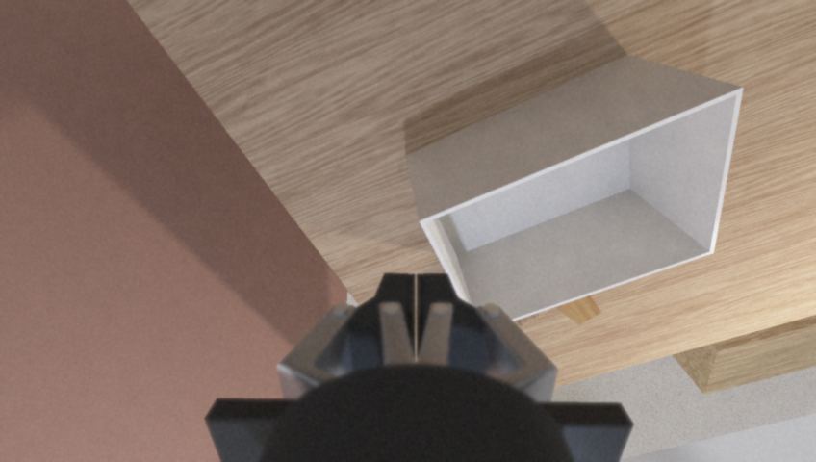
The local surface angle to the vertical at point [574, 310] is 90°.
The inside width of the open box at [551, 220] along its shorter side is 0.15 m.
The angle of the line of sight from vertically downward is 37°.
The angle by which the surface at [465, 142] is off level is 90°.
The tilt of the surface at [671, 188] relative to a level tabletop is 90°.
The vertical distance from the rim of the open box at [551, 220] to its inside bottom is 0.12 m.
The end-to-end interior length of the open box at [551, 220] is 0.22 m.
